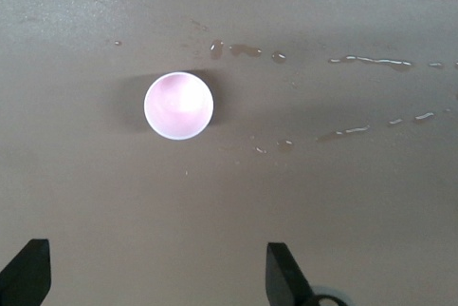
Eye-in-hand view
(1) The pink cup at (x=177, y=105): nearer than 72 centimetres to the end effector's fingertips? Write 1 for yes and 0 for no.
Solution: 1
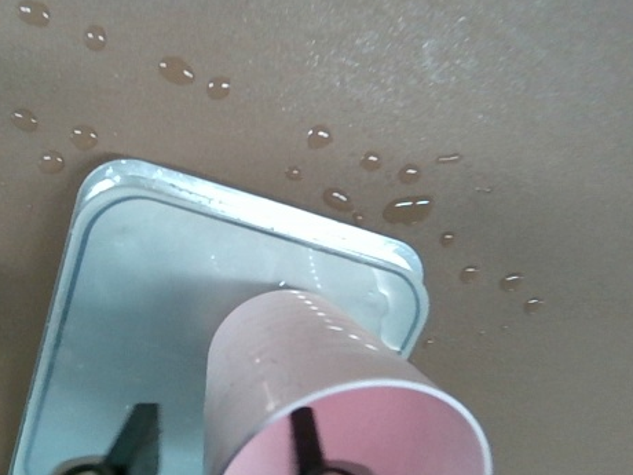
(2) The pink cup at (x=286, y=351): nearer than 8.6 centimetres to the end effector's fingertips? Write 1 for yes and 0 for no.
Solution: 1
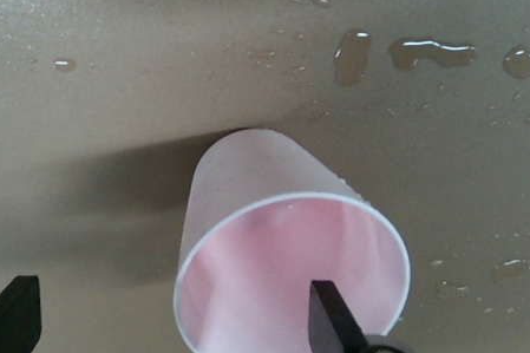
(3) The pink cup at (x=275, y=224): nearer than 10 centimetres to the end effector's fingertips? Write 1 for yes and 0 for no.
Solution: 1
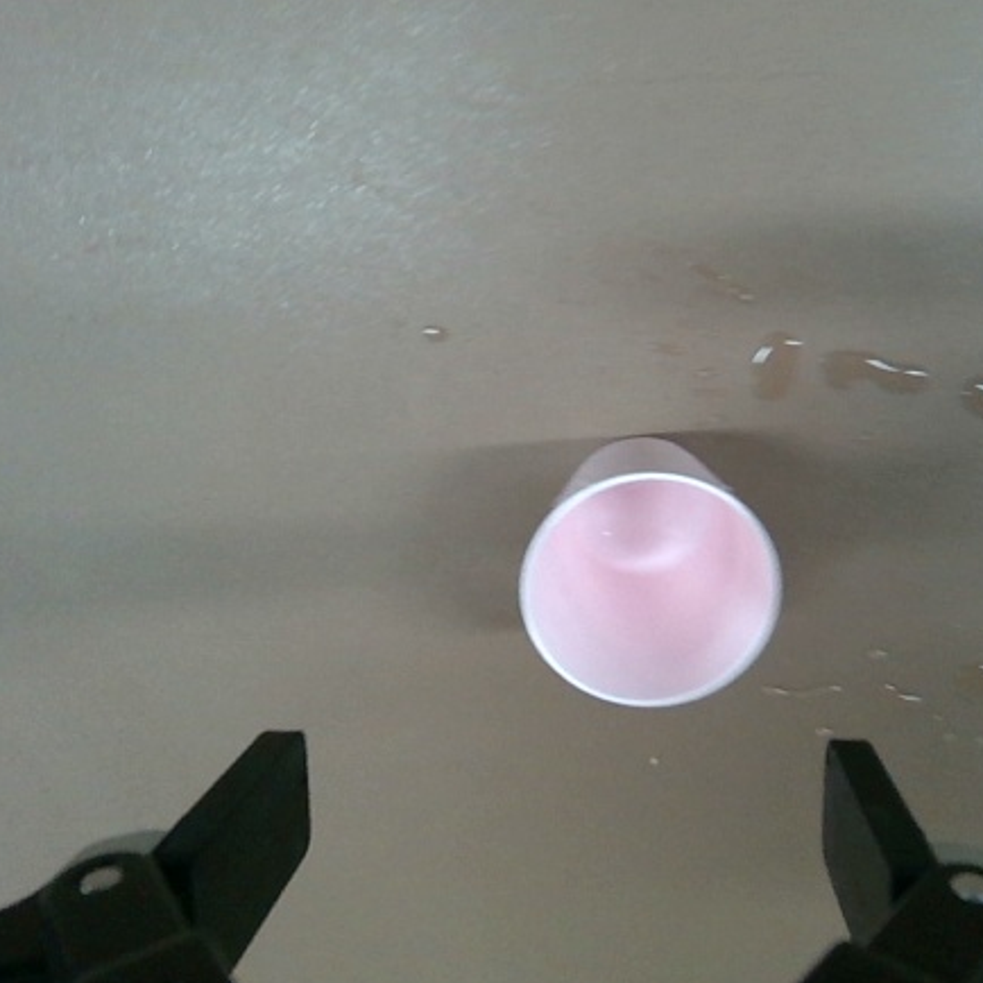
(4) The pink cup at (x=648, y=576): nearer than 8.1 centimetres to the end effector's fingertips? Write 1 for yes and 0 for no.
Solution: 0
